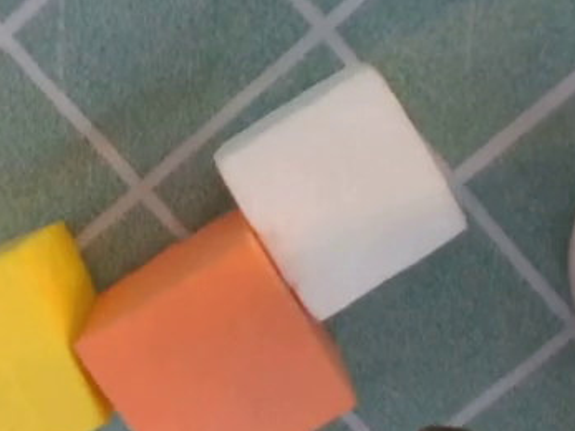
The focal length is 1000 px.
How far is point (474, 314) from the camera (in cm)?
20.6
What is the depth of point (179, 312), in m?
0.17
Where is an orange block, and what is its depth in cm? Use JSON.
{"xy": [201, 347], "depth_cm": 16.8}
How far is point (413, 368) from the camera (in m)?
0.21
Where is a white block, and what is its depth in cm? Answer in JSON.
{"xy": [333, 179], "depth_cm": 17.1}
